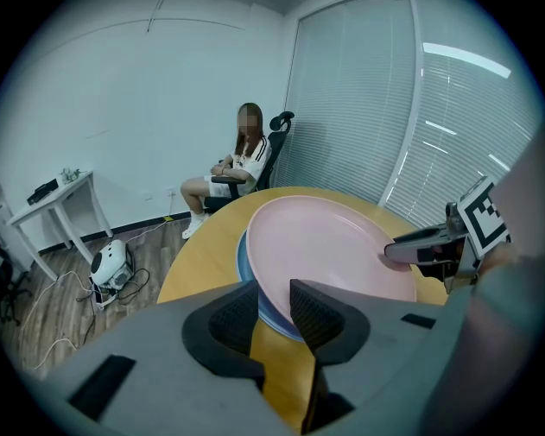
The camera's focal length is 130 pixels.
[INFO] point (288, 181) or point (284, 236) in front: point (284, 236)
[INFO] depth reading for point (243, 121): 33.2 inches
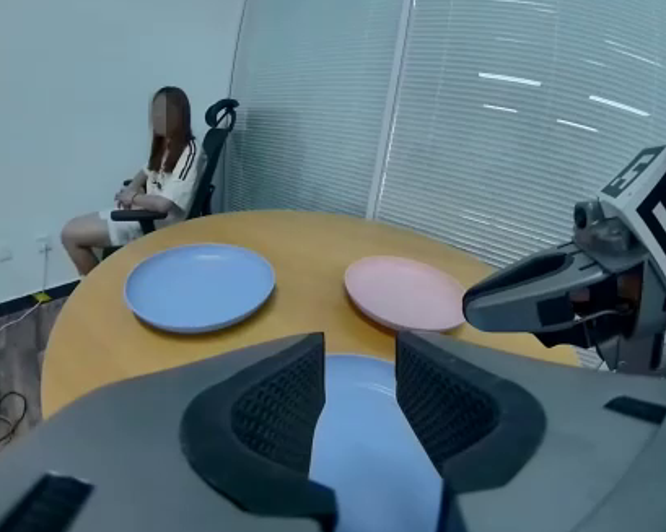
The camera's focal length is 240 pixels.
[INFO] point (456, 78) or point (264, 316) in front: point (264, 316)
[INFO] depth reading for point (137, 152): 46.4 inches
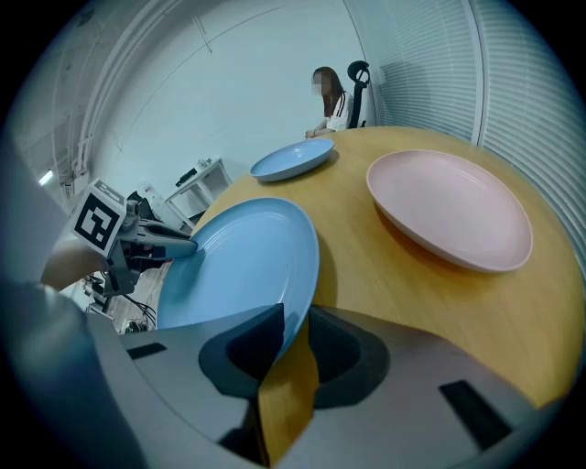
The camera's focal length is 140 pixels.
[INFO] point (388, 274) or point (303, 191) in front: point (388, 274)
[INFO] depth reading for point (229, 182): 75.8 inches
